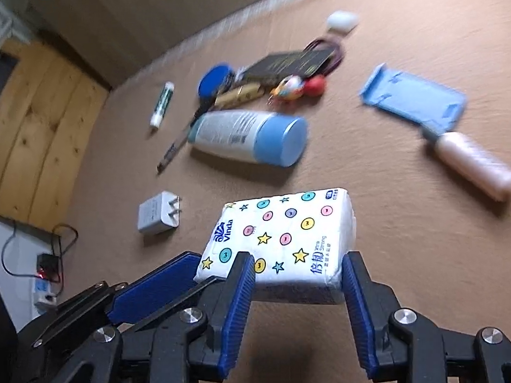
Check whether the width of the blue cap at pixel (x=283, y=135) is under 25 mm.
A. Yes B. No
Answer:
B
At what distance from the camera does the blue cap at pixel (x=283, y=135) appear?
A. 221 mm B. 53 mm C. 450 mm D. 108 mm
Answer:
A
